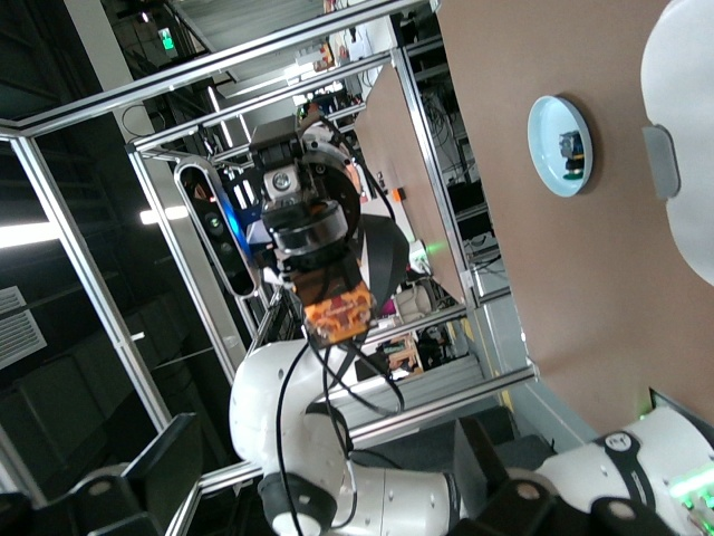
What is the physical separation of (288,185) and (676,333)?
27.68 inches

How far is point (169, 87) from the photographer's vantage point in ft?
3.741

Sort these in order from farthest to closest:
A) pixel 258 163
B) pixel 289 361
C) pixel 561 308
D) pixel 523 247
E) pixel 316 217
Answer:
1. pixel 523 247
2. pixel 561 308
3. pixel 289 361
4. pixel 258 163
5. pixel 316 217

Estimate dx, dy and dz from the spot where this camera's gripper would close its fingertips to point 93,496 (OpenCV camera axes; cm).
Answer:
(-5.2, -0.6, -6.3)

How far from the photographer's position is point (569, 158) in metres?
0.735

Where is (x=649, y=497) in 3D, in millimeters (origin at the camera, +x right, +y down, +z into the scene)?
(445, 349, 656)

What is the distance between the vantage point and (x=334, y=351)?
1.678ft

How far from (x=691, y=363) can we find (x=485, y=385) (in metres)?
0.800

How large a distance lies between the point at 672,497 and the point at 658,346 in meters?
0.228

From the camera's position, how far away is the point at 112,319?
49.15 inches

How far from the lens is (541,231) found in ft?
3.265

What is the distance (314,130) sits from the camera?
0.350 m

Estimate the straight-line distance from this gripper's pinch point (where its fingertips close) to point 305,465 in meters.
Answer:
0.470

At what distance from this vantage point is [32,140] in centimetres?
118.0

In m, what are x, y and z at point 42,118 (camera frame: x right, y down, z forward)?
(-0.837, -0.399, 1.130)

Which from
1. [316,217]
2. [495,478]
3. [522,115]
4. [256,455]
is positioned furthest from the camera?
[522,115]

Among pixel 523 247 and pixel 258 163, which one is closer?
pixel 258 163

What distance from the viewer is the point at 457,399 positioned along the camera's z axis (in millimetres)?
1392

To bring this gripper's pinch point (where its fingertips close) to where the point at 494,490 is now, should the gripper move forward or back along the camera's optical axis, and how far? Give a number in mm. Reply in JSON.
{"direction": "back", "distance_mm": 52}

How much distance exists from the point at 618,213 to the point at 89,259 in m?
1.309

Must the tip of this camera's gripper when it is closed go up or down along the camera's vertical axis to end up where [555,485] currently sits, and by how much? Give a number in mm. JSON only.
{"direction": "down", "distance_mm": 286}

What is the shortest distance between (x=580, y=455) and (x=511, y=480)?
0.732 m

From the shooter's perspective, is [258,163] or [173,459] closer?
[173,459]

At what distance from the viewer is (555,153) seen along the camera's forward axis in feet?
2.642

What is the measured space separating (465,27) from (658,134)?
2.653ft

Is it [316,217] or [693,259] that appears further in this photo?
[693,259]

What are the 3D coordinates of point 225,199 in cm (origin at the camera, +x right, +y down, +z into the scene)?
(-9.5, -5.0, 30.6)
